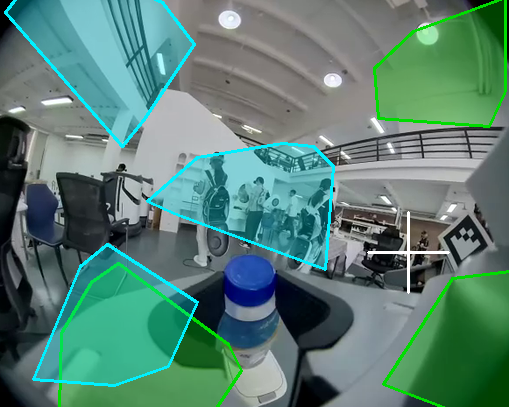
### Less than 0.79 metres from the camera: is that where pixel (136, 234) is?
Nope.

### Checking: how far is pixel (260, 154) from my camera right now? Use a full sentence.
In this image, the depth of pixel (260, 154) is roughly 6.23 metres.

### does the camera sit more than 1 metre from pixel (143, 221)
Yep.

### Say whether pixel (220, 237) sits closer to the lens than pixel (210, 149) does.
Yep.

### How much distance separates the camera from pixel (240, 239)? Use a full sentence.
Measured from the camera, pixel (240, 239) is 3.45 metres away.

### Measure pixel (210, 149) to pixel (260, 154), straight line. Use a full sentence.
The actual distance between pixel (210, 149) and pixel (260, 154) is close to 3.40 metres.

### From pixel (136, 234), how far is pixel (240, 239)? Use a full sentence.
The 3D distance between pixel (136, 234) and pixel (240, 239) comes to 2.40 metres.

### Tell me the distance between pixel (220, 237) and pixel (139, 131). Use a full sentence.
The distance from pixel (220, 237) to pixel (139, 131) is 4.67 metres.

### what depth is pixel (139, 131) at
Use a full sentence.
In camera coordinates, pixel (139, 131) has a depth of 3.24 metres.

